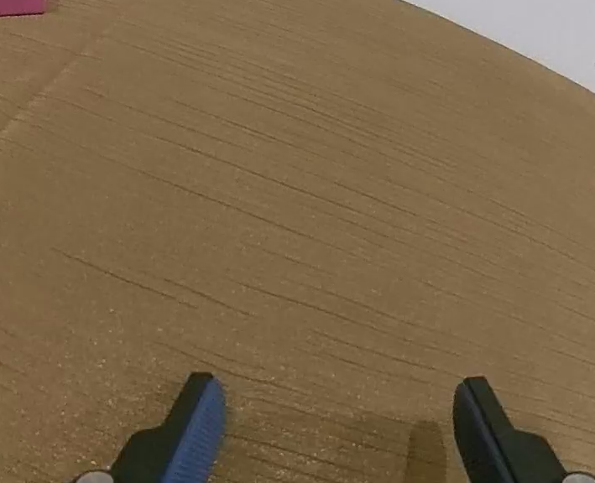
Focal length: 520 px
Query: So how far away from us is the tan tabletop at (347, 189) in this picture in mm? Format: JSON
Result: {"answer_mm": 190}
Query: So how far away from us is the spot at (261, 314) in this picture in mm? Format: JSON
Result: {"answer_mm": 143}
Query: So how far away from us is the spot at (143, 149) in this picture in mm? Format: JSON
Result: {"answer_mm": 175}
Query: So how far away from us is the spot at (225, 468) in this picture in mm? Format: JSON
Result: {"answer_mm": 111}
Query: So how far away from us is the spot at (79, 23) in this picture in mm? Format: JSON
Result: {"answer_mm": 223}
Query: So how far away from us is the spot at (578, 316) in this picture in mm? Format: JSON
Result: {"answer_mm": 178}
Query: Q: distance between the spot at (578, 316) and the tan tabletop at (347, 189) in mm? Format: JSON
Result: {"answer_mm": 104}
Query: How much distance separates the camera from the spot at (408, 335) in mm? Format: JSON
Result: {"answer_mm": 152}
